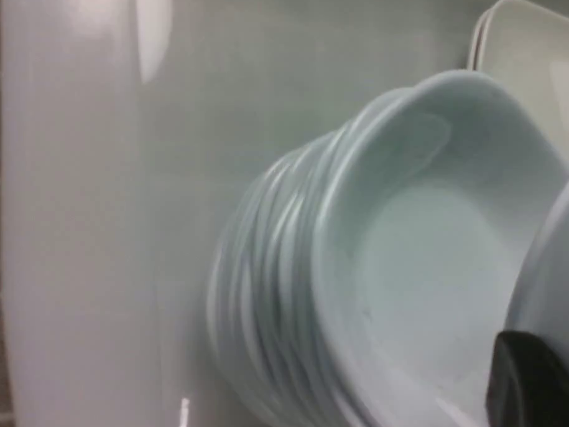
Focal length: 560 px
Please tell me the depth of the point at (380, 92) as seen from the camera. Answer in cm.
Answer:
Approximately 34.7 cm.
Where along the depth axis is the point at (494, 175), counting from the camera, in cm?
Answer:
Roughly 19.7 cm from the viewpoint.
How far from the camera would you say the point at (120, 393) is, in cm?
Answer:
Looks like 25.7 cm.
